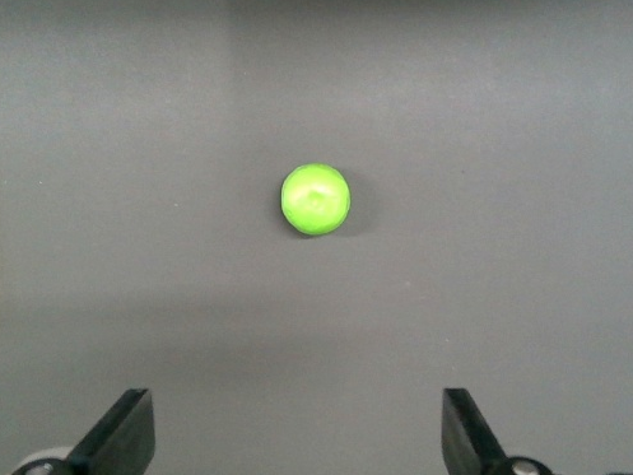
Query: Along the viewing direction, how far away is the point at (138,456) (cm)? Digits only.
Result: 14.0
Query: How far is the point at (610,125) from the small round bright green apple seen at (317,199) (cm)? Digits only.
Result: 35.5
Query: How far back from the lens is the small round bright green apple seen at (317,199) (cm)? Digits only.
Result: 51.5
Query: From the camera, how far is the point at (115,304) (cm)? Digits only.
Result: 61.5
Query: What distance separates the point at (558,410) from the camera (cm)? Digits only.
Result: 62.1
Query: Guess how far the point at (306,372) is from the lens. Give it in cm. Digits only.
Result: 62.2
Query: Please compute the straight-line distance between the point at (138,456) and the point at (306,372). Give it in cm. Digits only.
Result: 49.6
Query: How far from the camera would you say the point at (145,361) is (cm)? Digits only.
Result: 62.6
